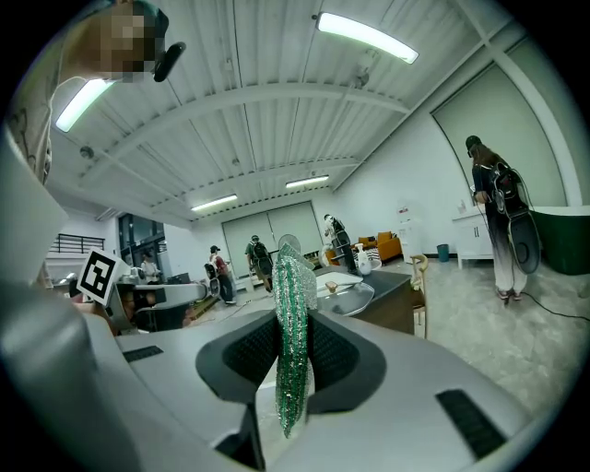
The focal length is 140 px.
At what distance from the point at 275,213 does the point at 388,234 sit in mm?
3582

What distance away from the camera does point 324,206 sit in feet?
16.461

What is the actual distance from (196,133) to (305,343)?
2535 mm

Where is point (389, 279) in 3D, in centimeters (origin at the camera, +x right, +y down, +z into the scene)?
(41.3, 17.5, 53.4)

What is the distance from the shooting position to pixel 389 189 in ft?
9.454

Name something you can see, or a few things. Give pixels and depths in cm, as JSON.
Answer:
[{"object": "lid", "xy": [348, 296], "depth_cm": 52.1}]

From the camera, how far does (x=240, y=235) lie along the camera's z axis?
4584mm

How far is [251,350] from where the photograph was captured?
6.5 cm

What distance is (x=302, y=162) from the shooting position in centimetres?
316.8

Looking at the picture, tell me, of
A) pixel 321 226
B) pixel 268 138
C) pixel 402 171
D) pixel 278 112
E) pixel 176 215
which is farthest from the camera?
pixel 321 226

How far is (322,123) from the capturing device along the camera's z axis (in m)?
2.012

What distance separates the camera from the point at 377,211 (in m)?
3.459

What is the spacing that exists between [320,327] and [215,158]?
9.648 feet

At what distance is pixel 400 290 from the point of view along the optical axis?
0.453 meters

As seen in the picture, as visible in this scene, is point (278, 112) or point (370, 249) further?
point (370, 249)

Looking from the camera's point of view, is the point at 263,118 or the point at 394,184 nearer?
the point at 263,118

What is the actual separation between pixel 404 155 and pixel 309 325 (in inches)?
142.05

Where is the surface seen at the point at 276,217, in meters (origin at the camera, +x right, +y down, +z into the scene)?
(-0.689, -0.807, 4.788)
